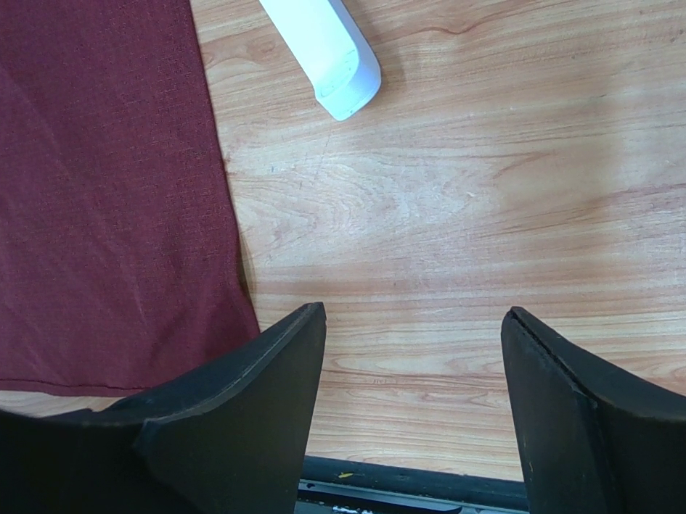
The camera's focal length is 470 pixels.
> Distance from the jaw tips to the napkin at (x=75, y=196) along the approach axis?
Approx. 6.4 inches.
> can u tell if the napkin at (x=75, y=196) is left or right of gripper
Left.
